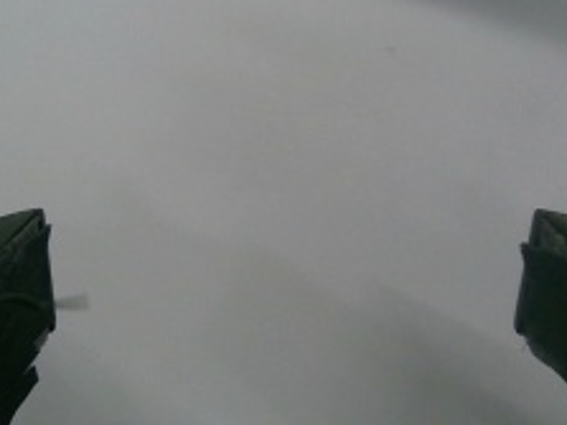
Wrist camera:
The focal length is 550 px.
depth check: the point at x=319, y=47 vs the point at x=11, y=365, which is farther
Of the point at x=319, y=47 and the point at x=11, y=365, the more distant from the viewpoint is the point at x=319, y=47.
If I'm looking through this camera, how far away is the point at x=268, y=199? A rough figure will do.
The distance from the camera to the point at x=268, y=199 is 15 cm.
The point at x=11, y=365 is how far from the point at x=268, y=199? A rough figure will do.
Measured point to point, the point at x=268, y=199 and the point at x=11, y=365 are 8 cm apart.
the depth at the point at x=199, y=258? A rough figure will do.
Seen from the camera, the point at x=199, y=258 lies at a depth of 14 cm.
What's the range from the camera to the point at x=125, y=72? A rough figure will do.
By my estimate, the point at x=125, y=72 is 17 cm from the camera.
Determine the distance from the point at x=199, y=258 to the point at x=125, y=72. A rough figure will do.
The point at x=199, y=258 and the point at x=125, y=72 sit about 7 cm from each other.
